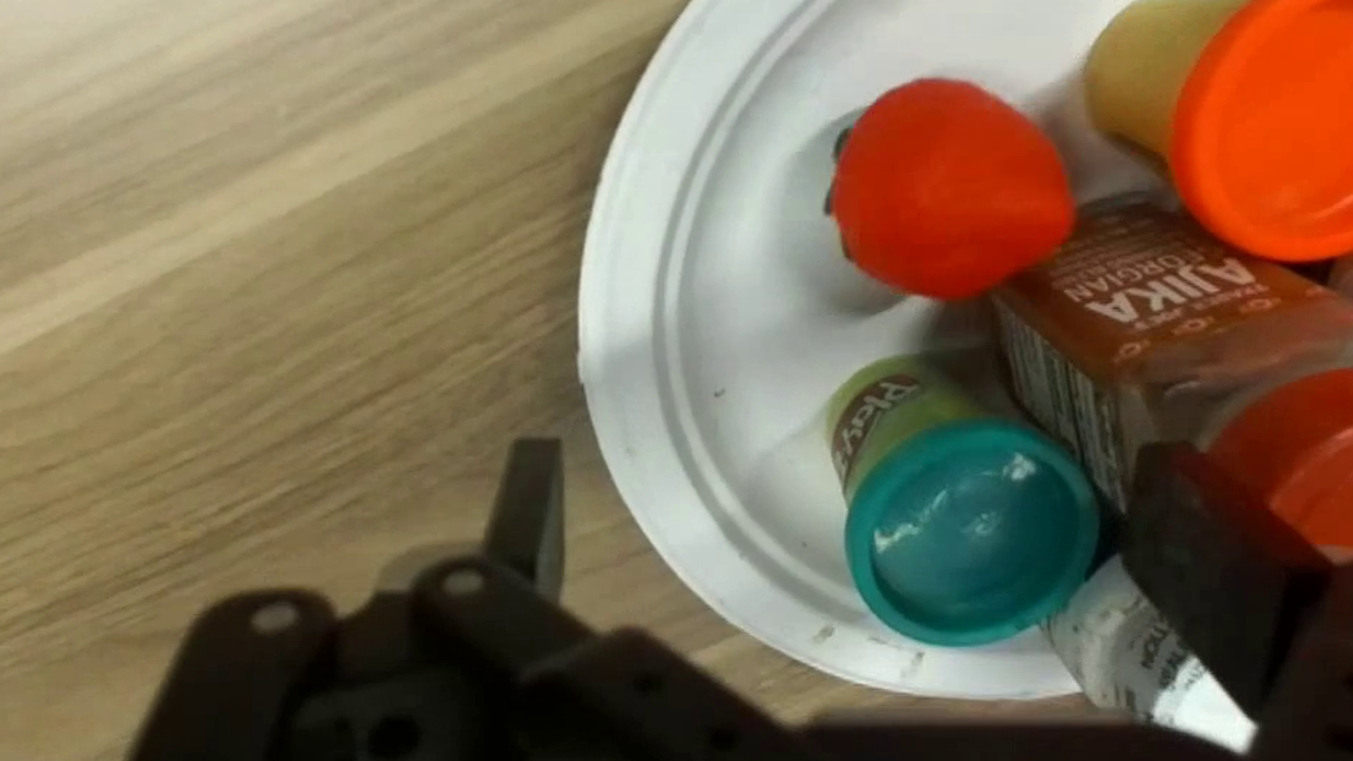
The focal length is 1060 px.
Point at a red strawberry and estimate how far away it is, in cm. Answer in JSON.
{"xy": [947, 188], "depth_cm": 18.2}
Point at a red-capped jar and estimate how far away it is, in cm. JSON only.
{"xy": [1180, 309], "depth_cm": 18.7}
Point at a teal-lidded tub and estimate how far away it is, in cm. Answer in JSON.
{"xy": [971, 535], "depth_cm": 20.9}
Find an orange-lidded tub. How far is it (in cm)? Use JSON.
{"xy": [1308, 109], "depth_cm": 18.7}
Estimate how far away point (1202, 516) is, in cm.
13.9
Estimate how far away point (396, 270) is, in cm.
24.0
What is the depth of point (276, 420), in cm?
25.2
